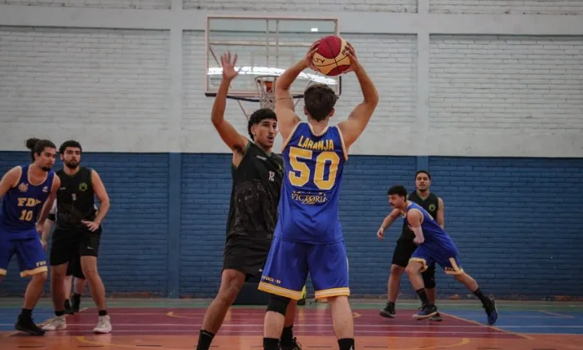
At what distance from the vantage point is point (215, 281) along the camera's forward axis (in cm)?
1644

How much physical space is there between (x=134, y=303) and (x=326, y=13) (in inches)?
278

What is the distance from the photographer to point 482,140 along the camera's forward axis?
16.8 metres

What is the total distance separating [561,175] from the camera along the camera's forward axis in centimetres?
1684

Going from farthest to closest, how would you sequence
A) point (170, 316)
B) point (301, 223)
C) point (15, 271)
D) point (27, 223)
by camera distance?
point (15, 271)
point (170, 316)
point (27, 223)
point (301, 223)

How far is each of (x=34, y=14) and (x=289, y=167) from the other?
12627 mm

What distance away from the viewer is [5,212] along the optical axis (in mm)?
9017

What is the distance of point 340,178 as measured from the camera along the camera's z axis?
5.50 metres

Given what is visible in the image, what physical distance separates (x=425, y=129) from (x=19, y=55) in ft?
27.8

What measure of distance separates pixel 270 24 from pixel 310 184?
10.3m

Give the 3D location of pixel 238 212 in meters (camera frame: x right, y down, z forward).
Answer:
(-0.44, 0.31, 6.70)

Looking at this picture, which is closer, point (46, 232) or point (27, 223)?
point (27, 223)

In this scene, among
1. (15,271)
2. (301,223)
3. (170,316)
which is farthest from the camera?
(15,271)

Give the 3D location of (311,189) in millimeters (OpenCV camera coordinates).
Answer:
(136, 98, 5387)

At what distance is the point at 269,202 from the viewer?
22.3 feet

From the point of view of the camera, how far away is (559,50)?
16958 mm

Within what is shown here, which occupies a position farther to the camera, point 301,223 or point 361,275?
point 361,275

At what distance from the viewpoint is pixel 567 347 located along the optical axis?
8.32 m

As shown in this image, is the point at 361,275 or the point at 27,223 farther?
the point at 361,275

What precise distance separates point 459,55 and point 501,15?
121 centimetres

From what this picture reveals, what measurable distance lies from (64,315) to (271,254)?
512 centimetres

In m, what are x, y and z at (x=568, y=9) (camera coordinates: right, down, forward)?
(5.84, -3.49, 17.04)

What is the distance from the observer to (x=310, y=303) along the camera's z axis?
49.2 ft
